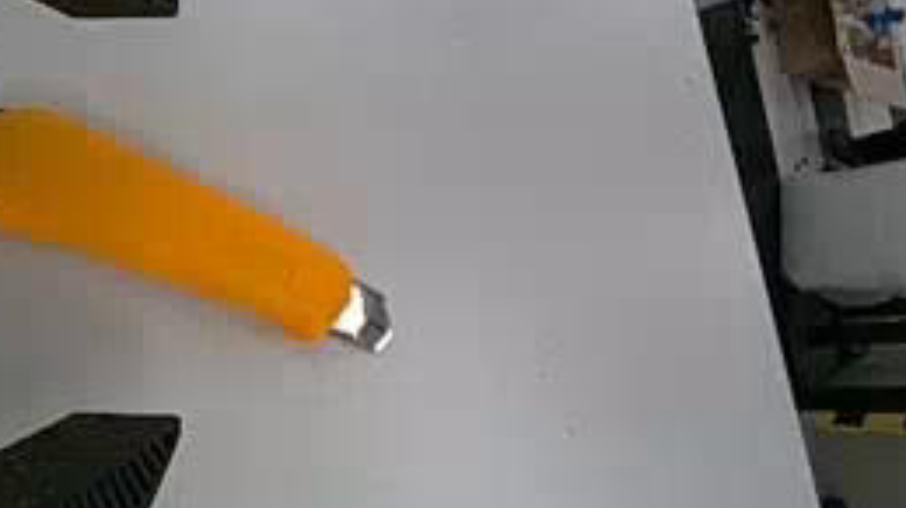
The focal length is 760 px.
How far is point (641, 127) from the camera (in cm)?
41.2
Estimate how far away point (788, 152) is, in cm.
243.7
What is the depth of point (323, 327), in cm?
23.9
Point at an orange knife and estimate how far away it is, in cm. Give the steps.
Pixel: (131, 215)
Endpoints: (132, 272), (166, 158)
Size in pixels = √((166 − 132)² + (272 − 158)²) = 119 px
Real size ≈ 3.2 cm
Distance = focal length × real size ÷ size in pixels = 760 × 3.2 ÷ 119 = 20.4 cm
